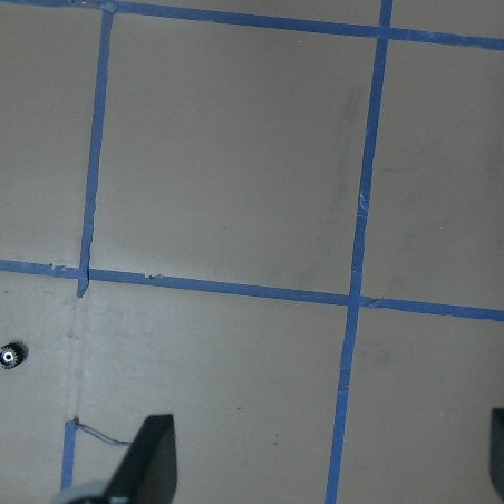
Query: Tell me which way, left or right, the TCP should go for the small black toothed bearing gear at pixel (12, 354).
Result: left
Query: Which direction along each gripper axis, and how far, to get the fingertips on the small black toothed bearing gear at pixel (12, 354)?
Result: 26.6 cm to the left; 8.3 cm down; 30.2 cm forward
